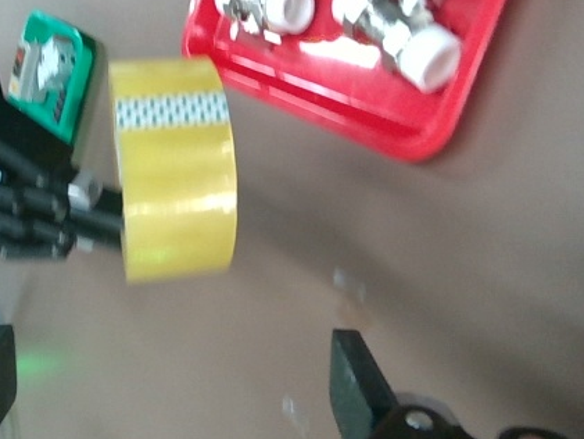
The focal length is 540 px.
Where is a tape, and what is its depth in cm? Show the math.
Position in the image: (175, 149)
Endpoints: (167, 59), (184, 276)
Span in the image = √((184 - 167)² + (276 - 59)²) = 218 px
True span ≈ 11.5 cm
Depth = focal length · true span / span in the image = 540 · 11.5 / 218 = 28.5 cm
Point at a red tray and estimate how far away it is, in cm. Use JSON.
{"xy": [329, 81], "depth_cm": 46.9}
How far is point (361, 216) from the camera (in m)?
0.435
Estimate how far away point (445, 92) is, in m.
0.361
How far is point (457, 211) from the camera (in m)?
0.376
